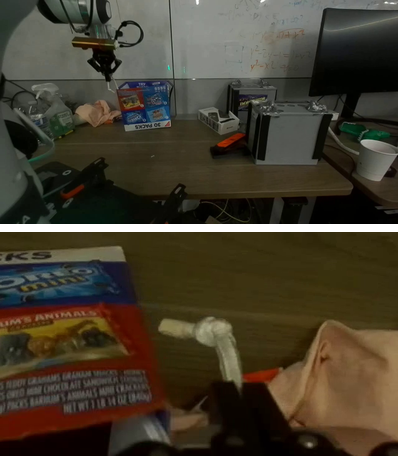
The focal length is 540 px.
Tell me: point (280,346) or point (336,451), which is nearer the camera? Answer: point (336,451)
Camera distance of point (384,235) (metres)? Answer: 0.452
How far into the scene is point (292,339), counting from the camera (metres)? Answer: 0.488
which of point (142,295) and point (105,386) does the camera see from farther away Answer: point (142,295)
